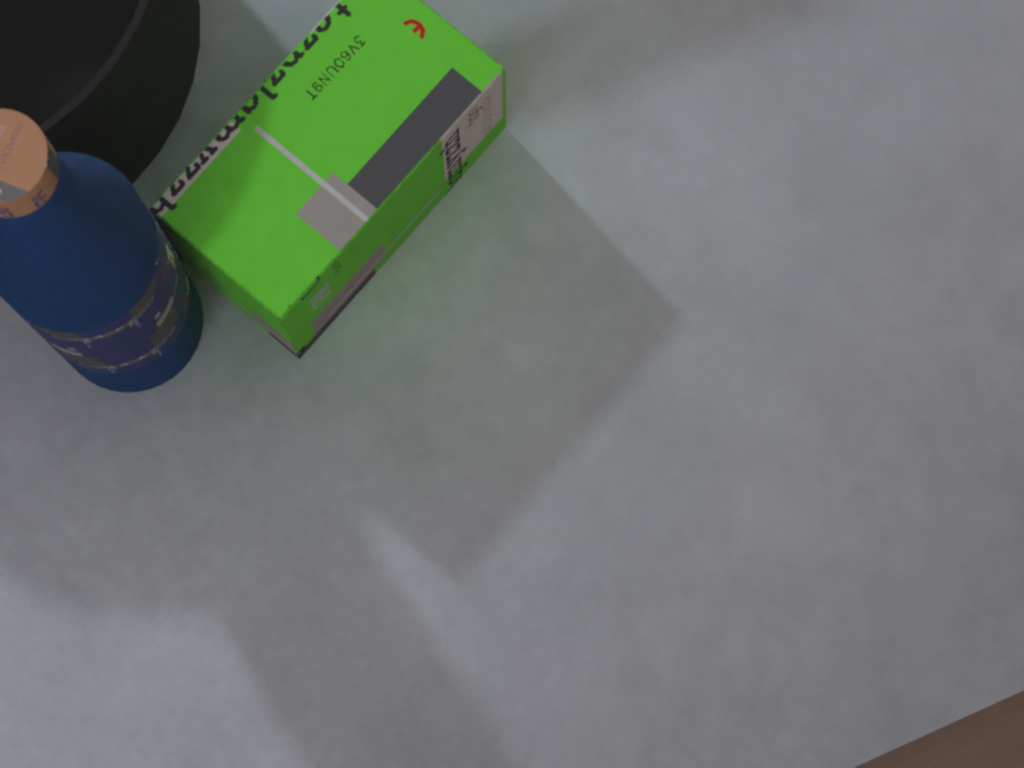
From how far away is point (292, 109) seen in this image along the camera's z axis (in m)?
0.818

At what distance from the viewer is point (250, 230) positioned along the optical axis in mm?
809

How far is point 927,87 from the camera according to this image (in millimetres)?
898

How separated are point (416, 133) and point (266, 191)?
2.42 inches

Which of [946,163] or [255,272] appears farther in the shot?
[946,163]

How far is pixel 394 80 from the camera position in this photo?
32.30 inches

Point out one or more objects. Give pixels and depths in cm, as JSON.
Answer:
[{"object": "bottle", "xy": [91, 264], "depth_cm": 71.9}]

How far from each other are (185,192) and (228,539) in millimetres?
145

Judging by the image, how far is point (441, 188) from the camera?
2.866ft

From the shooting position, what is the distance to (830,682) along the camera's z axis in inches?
33.50

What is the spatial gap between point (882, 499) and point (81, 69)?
1.236ft

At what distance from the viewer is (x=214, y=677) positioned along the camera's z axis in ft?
2.792

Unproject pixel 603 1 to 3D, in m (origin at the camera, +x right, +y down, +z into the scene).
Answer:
(0.039, -0.162, 0.905)

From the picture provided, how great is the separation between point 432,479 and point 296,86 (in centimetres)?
16.8

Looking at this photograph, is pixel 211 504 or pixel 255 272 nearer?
pixel 255 272

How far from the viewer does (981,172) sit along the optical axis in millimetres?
891

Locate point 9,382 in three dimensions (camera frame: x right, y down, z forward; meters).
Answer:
(-0.206, -0.001, 0.874)
